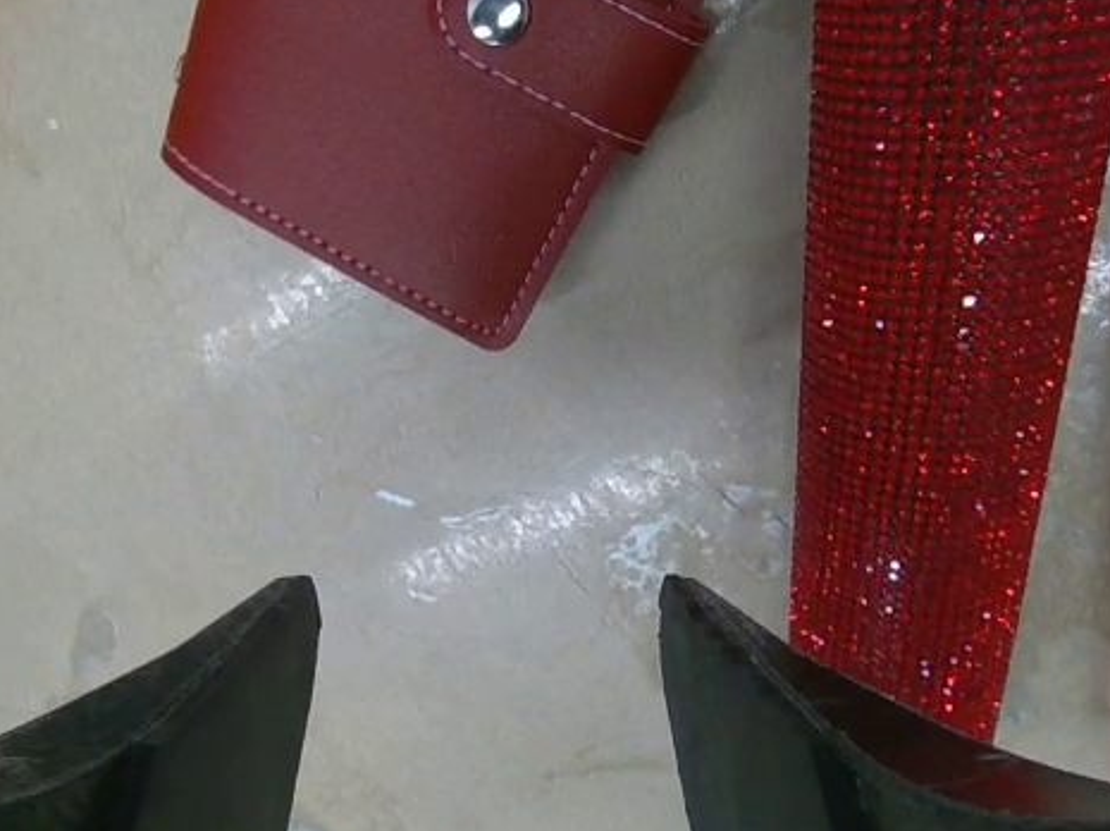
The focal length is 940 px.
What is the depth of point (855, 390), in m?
0.144
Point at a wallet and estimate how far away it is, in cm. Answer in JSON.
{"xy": [418, 79], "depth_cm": 15.2}
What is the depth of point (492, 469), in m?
0.208
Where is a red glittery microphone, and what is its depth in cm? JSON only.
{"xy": [970, 17], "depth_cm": 11.2}
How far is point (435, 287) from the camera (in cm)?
17.0
